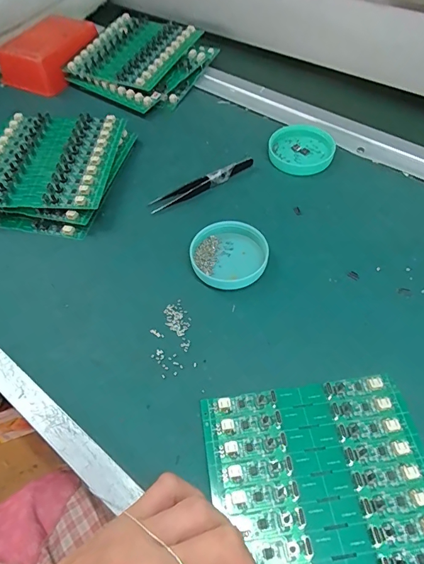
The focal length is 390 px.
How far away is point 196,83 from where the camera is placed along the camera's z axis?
51.4cm

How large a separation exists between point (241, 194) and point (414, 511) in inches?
11.23

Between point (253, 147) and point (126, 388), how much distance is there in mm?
296

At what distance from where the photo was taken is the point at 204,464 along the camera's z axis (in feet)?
0.82

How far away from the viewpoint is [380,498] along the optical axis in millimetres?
233

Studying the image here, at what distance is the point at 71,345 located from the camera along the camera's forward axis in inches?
11.97

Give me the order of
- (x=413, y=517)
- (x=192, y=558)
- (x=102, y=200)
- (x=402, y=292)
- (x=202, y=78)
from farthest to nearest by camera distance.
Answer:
1. (x=202, y=78)
2. (x=102, y=200)
3. (x=402, y=292)
4. (x=413, y=517)
5. (x=192, y=558)

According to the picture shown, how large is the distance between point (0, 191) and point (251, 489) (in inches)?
13.26

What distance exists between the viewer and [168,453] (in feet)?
0.84

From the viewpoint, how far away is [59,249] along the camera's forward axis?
0.36 metres

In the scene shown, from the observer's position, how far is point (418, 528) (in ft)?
0.73

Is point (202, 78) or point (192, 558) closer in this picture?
point (192, 558)

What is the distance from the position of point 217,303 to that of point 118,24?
487 mm

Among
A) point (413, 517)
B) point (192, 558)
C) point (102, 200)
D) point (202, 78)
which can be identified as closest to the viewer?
point (192, 558)

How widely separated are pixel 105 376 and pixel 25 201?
19.2 cm

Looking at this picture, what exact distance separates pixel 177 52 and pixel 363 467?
0.52 metres

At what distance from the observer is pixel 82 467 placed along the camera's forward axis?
0.827 ft

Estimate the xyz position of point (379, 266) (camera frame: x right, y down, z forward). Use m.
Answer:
(0.142, -0.013, 0.333)

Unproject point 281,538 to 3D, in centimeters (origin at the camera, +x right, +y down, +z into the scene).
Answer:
(3.9, 14.5, 22.3)

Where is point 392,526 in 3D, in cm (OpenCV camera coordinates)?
(10.3, 14.0, 22.5)

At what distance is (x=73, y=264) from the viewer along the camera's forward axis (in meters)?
0.35

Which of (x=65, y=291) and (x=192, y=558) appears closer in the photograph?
(x=192, y=558)

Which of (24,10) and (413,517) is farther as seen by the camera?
(24,10)
